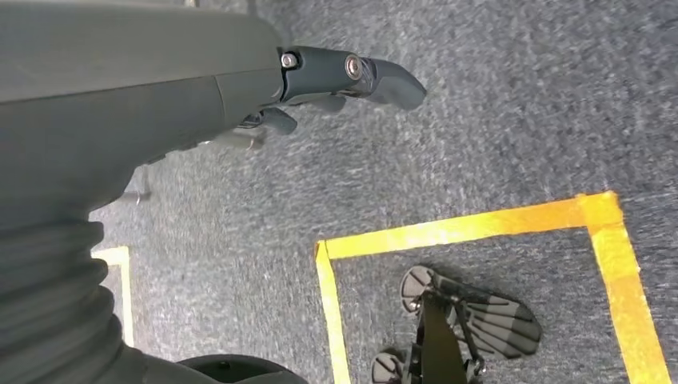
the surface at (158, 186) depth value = 0.96m.
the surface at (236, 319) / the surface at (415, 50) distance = 0.66m.
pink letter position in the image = Can't see any pink letter.
